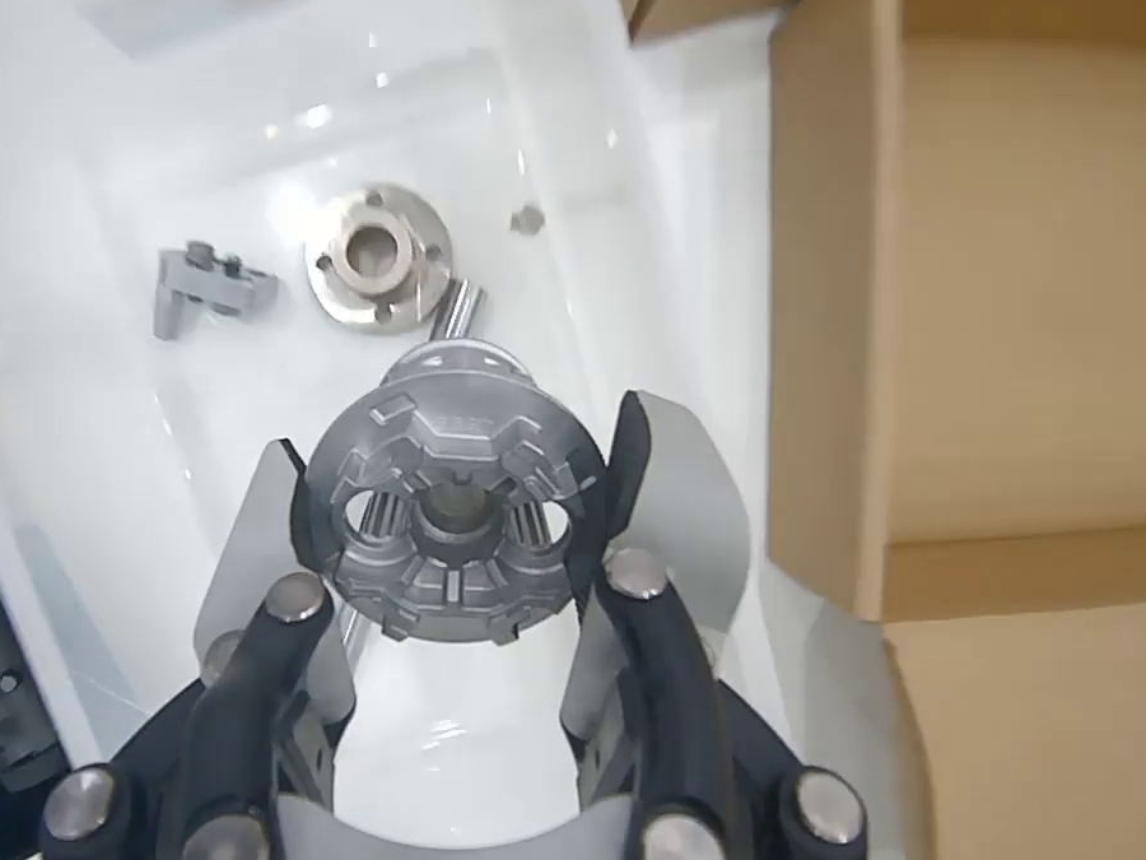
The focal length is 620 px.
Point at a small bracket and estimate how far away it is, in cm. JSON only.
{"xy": [209, 288], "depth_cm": 23.3}
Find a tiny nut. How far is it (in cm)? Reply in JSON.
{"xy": [522, 222], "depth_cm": 24.5}
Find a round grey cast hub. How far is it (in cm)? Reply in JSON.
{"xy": [452, 506], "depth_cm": 12.2}
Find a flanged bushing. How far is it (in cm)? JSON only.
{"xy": [381, 259], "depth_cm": 23.7}
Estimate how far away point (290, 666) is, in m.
0.078
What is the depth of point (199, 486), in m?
0.255
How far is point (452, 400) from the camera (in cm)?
11.2
